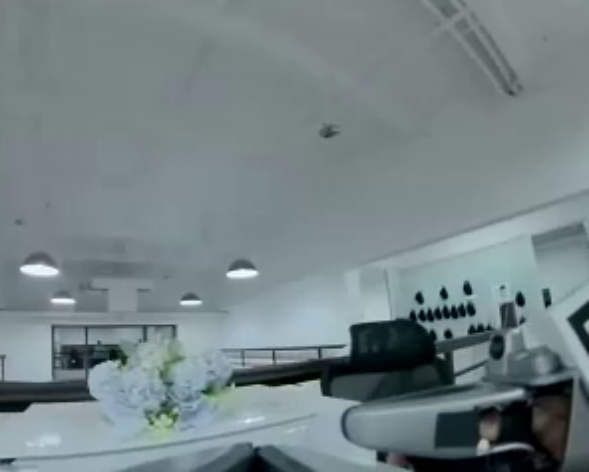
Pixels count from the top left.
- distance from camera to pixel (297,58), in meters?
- Around 2.704 m.
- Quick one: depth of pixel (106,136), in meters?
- Depth: 3.088 m.
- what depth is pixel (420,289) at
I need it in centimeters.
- Roughly 538.8 cm from the viewpoint.
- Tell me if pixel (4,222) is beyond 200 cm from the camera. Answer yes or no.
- yes
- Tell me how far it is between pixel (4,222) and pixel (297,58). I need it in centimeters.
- Somewhere around 495.0 cm.
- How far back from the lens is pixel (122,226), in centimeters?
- Its depth is about 489.1 cm.
